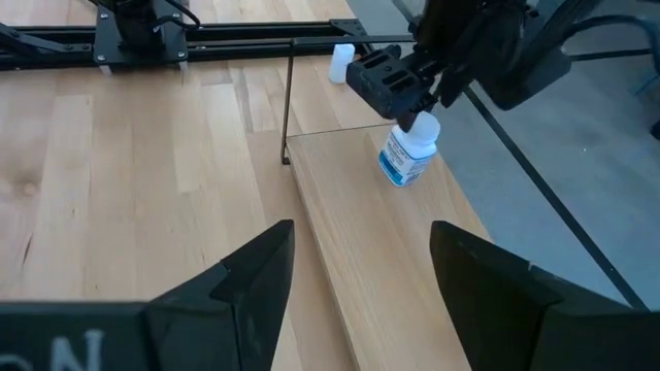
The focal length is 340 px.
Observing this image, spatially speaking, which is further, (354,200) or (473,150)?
(473,150)

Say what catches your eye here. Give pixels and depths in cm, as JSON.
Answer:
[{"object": "white bottle", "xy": [409, 153], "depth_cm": 36.0}]

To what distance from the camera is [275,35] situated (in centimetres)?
60.6

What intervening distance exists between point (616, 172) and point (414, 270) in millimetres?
2195

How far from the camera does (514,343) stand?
0.07m

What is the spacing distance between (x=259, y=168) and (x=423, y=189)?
0.695 feet

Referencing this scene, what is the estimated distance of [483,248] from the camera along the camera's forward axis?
0.274ft

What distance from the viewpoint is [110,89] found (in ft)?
1.55

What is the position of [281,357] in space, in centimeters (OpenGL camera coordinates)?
(-4.4, -16.6, -31.6)

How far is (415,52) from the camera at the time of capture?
266 millimetres

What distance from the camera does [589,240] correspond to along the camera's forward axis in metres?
1.55

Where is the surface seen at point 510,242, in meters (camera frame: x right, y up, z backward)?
(0.828, -0.264, -1.480)

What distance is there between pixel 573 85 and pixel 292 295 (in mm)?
2842

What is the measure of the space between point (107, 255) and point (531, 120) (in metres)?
2.29

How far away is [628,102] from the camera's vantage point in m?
2.34

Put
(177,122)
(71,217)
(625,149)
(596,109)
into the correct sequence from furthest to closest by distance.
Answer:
(596,109), (625,149), (177,122), (71,217)

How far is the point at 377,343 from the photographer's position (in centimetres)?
29.5

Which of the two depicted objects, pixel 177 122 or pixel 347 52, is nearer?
pixel 177 122
